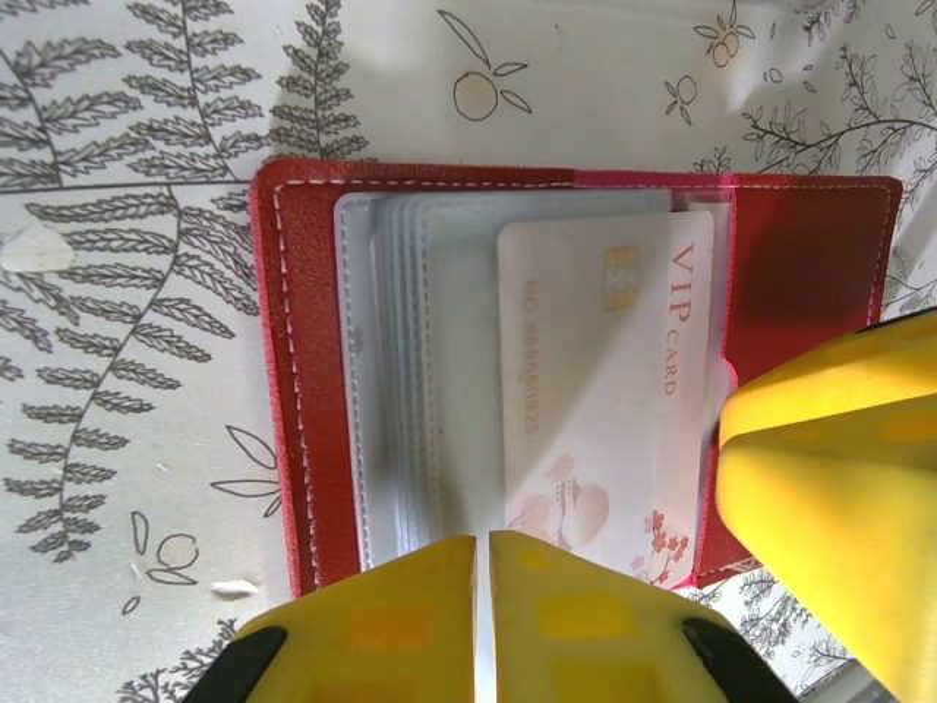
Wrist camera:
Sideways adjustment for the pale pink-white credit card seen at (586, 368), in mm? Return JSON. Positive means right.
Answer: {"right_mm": 18}
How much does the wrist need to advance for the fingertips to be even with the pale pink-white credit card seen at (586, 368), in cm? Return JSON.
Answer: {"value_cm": 2.0}
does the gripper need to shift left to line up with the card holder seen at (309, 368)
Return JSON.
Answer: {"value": true}
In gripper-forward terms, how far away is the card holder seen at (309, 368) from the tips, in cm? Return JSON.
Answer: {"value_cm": 0.7}
